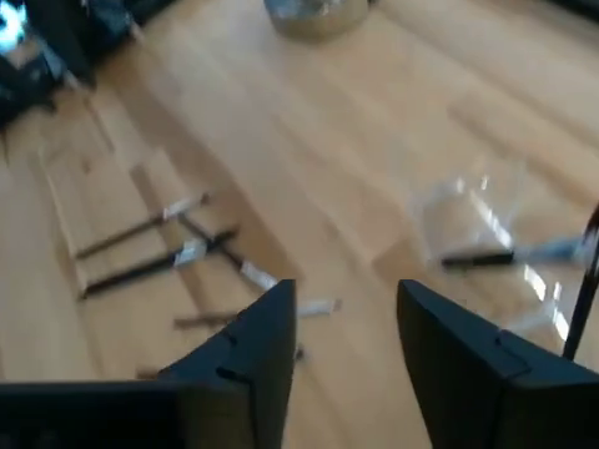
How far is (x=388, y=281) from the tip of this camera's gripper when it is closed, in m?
0.190

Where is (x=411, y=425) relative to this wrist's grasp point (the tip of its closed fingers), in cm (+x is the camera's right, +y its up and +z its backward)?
(5.4, -10.6, -13.8)

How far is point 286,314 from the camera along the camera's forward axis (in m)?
0.083

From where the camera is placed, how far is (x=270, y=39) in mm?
452

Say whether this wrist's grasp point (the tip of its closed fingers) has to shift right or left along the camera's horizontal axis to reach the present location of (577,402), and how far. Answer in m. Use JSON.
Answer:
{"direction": "right", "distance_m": 0.016}

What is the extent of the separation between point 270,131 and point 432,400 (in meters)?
0.339

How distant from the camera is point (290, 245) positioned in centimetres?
33.0

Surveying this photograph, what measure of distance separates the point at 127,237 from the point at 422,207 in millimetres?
272

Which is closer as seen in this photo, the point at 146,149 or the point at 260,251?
the point at 260,251

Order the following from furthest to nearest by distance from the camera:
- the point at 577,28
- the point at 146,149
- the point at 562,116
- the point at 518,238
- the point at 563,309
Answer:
the point at 146,149, the point at 577,28, the point at 562,116, the point at 518,238, the point at 563,309

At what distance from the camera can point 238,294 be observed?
0.326 meters

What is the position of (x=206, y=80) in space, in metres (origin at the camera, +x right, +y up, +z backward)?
(-0.103, 0.161, -0.456)

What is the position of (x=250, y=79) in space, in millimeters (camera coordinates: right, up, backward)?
(-52, 155, -433)

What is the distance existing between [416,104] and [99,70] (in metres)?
0.422

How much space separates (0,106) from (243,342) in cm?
62.4

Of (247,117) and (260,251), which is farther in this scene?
(247,117)

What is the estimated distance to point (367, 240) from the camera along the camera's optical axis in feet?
1.016

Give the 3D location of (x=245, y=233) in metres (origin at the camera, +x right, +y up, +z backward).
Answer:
(-0.046, -0.008, -0.350)

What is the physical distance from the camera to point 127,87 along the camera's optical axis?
1.639ft

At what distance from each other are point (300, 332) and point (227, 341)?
0.234m

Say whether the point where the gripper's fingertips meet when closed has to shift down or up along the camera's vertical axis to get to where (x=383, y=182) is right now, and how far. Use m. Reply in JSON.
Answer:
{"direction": "up", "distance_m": 0.053}

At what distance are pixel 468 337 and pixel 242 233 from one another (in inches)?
11.43

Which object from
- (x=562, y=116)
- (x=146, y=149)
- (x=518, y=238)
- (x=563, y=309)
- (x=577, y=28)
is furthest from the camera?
(x=146, y=149)

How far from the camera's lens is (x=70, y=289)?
1.268 ft

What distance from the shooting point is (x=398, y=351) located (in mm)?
268

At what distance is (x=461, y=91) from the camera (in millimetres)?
340

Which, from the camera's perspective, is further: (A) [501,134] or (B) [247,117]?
(B) [247,117]
